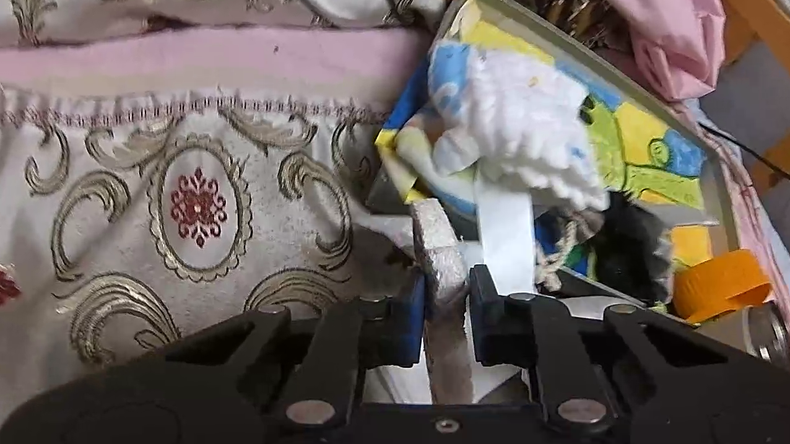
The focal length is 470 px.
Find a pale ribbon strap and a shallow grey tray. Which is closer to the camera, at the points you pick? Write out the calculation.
Pale ribbon strap: pixel (504, 233), depth ≈ 25.7 cm
Shallow grey tray: pixel (622, 78), depth ≈ 47.3 cm
Compare the depths: 25.7 < 47.3
Answer: pale ribbon strap
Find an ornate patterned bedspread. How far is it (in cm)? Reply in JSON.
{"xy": [195, 199], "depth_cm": 24.2}
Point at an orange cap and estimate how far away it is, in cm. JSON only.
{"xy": [721, 291], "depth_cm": 33.8}
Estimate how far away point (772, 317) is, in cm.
25.7
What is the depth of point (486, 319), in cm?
10.6
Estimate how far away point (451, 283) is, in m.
0.138
